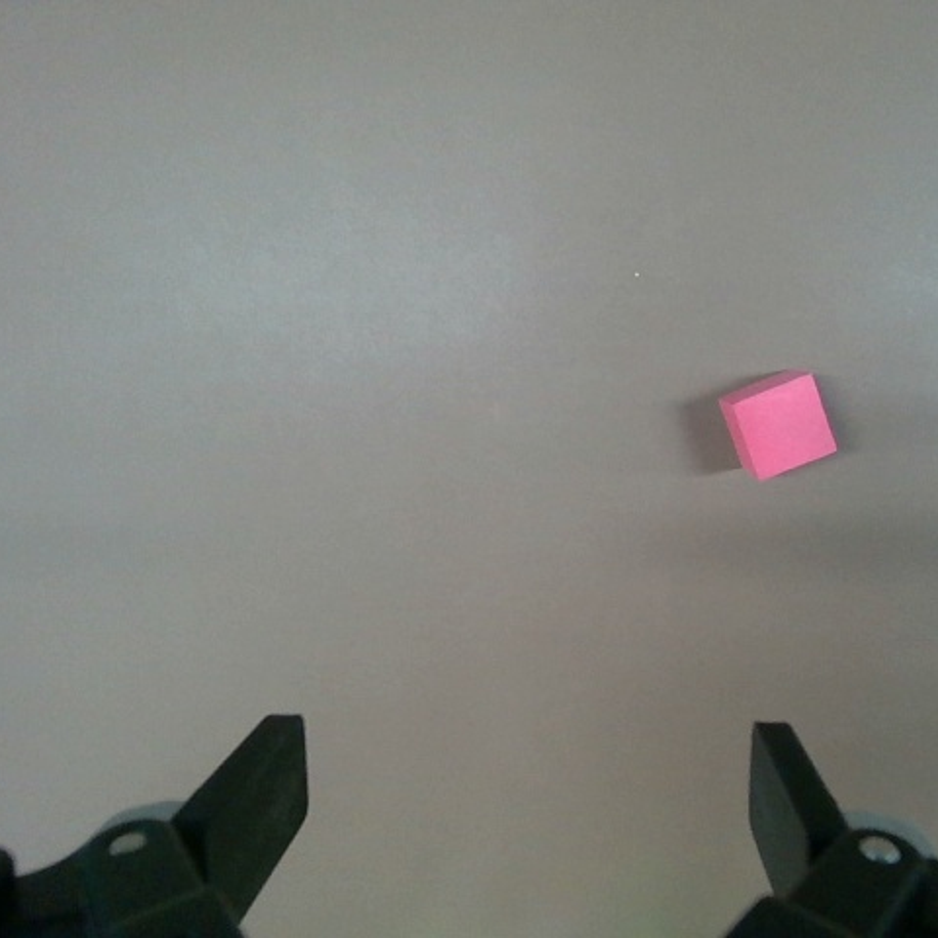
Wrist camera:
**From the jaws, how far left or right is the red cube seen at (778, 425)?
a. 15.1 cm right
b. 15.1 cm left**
a.

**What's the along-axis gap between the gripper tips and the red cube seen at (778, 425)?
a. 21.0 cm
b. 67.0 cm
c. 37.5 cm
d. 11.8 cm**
c.

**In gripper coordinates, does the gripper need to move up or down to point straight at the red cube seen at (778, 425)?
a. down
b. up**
b.

